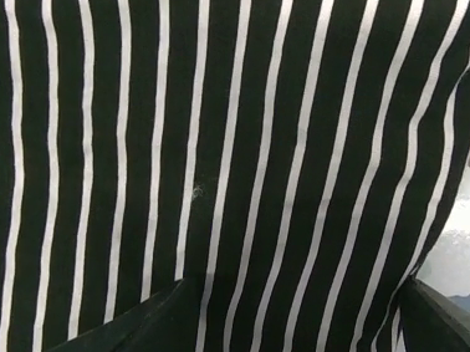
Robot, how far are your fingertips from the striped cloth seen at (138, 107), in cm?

about 7.0 cm

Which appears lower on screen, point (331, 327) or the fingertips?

point (331, 327)

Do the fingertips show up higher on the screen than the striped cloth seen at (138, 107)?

no

